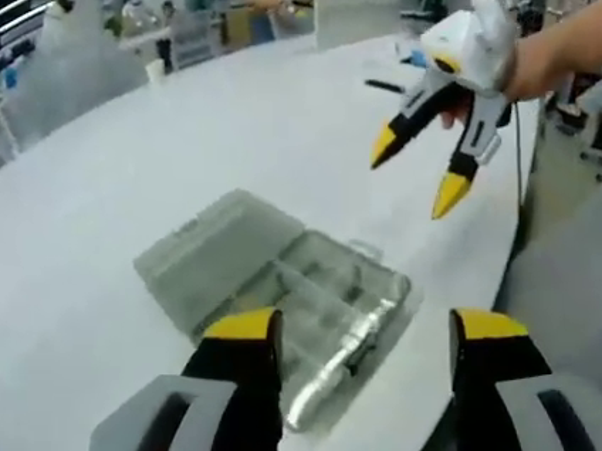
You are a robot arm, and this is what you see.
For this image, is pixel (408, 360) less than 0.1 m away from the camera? no
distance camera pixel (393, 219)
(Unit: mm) around 364 mm
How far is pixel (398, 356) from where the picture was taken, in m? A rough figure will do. around 0.24 m
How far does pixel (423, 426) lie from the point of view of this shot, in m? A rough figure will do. around 0.19 m
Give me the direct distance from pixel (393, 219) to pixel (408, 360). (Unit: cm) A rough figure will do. around 18 cm
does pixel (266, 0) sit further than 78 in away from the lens no
